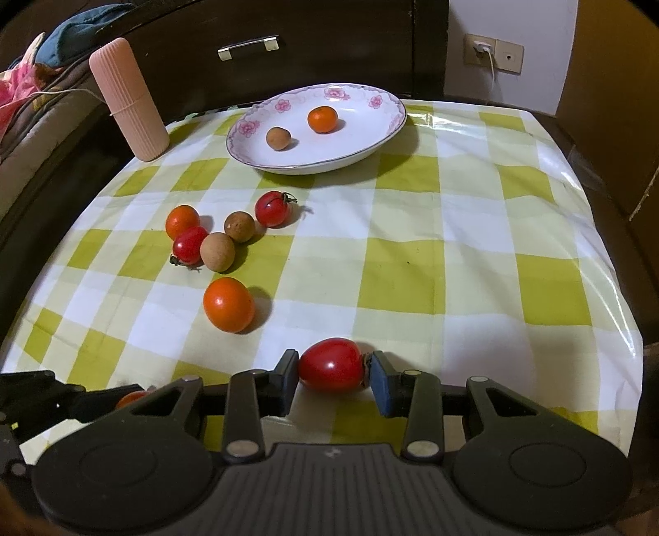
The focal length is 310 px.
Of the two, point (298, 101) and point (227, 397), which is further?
point (298, 101)

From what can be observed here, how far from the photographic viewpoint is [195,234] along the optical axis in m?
0.222

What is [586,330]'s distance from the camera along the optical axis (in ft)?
0.493

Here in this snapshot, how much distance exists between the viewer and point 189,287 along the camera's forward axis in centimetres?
22.0

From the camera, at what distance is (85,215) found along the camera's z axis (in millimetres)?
306

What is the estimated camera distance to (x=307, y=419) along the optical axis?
0.520 feet

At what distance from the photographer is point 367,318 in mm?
187

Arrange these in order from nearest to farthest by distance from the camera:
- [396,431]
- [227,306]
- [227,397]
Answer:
[227,397]
[396,431]
[227,306]

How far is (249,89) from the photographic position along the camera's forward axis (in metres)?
0.389

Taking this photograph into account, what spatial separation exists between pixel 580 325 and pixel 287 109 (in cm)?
36.5

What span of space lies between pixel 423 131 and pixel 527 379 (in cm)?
25.9

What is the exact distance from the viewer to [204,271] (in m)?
0.227

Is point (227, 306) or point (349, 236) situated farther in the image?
point (349, 236)

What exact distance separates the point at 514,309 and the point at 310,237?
15.3 cm

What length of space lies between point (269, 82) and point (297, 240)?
1.033 feet

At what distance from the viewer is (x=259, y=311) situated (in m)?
0.201

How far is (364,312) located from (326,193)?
4.60 inches

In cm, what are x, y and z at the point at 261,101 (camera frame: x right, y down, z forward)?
(-10.9, -28.7, 40.6)

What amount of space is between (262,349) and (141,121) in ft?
1.134

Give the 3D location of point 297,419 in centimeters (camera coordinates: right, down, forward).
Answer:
(-1.9, 7.3, 15.9)

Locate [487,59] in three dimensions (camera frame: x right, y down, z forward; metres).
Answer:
(0.402, -0.589, 0.554)

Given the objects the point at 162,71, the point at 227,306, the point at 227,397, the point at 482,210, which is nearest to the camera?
the point at 227,397

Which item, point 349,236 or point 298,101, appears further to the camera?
point 298,101
